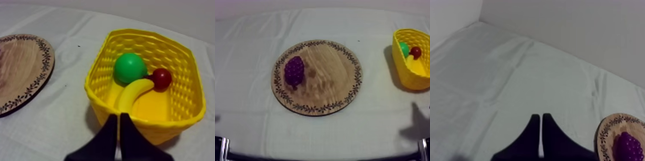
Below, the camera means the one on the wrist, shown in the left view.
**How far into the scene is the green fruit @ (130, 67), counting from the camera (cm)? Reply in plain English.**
The distance from the camera to the green fruit @ (130, 67) is 33.2 centimetres.

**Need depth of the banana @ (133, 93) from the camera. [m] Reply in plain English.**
The banana @ (133, 93) has a depth from the camera of 0.311 metres.

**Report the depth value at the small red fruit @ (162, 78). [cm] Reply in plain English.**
The distance between the lens and the small red fruit @ (162, 78) is 33.9 centimetres.

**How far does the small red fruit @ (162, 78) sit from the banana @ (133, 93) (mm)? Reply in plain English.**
The vector from the banana @ (133, 93) to the small red fruit @ (162, 78) has a length of 78 millimetres.

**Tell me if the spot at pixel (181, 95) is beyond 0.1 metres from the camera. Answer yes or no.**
yes

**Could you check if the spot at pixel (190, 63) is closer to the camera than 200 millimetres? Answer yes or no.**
no

